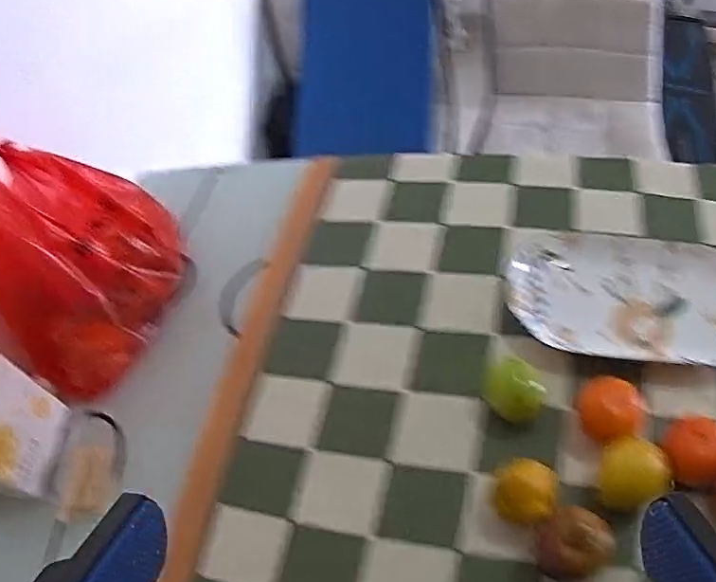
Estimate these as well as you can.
Operator: What distance separates point (328, 442) from point (637, 301) (cm)? Answer in JSON.
Robot: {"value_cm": 35.5}
Operator: Depth comparison between point (90, 446) and point (315, 552): which is farther? Answer in JSON.
Robot: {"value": "point (90, 446)"}
Operator: Depth reading at point (305, 378) (cm)? Answer in JSON.
Robot: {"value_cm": 60.8}
Operator: What depth would a depth sensor at the camera report for point (328, 442) (cm)? Answer in JSON.
Robot: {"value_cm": 55.9}
Operator: Point (637, 301) closer than 23cm to the lens? Answer in JSON.
Robot: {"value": false}
Operator: I need to know if point (356, 550) is closer than 30cm to the camera. Answer in JSON.
Robot: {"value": false}
Operator: I'm wondering how far point (305, 378) is from point (356, 550). (Unit: cm) Answer in JSON.
Robot: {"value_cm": 19.2}
Operator: does the camera sit more than 30cm from point (226, 453)
Answer in JSON.
Robot: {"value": true}
